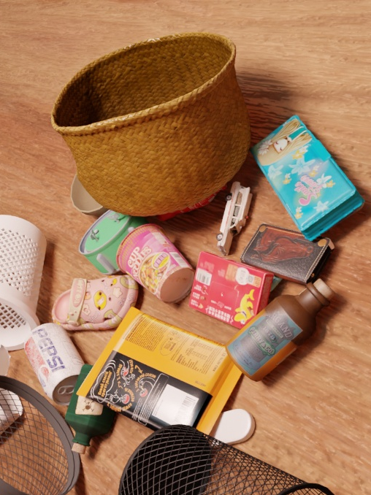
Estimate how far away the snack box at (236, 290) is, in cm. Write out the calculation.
Endpoints: (193, 281), (267, 304)
True size: about 11.3 cm
Size in the image = sqrt((267 - 193)^2 + (304 - 281)^2) = 77 px
Focal length: about 670 px
Distance from the camera = focal length * true size / size in the image = 670 * 11.3 / 77 = 98.3 cm
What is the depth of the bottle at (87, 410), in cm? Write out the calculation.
Endpoints: (88, 364), (80, 453)
True size: about 13.9 cm
Size in the image = sqrt((88 - 80)^2 + (453 - 364)^2) = 89 px
Distance from the camera = focal length * true size / size in the image = 670 * 13.9 / 89 = 104.6 cm
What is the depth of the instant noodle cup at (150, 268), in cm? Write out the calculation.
Endpoints: (128, 233), (183, 299)
True size: about 13.6 cm
Size in the image = sqrt((183 - 128)^2 + (299 - 233)^2) = 86 px
Distance from the camera = focal length * true size / size in the image = 670 * 13.6 / 86 = 106.0 cm
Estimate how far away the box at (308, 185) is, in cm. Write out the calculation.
Endpoints: (271, 131), (336, 224)
True size: about 16.4 cm
Size in the image = sqrt((336 - 271)^2 + (224 - 131)^2) = 113 px
Distance from the camera = focal length * true size / size in the image = 670 * 16.4 / 113 = 97.2 cm
